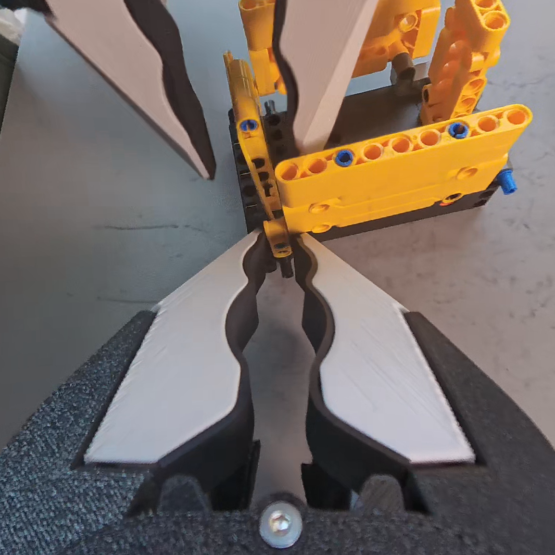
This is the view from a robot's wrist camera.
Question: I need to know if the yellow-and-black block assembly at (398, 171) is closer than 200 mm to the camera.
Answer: Yes

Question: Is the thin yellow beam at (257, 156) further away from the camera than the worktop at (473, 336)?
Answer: No

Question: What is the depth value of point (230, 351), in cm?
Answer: 8.4 cm

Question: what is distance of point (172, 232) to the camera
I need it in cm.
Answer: 18.9 cm

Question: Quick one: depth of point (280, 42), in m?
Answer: 0.091 m

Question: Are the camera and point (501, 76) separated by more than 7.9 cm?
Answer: Yes

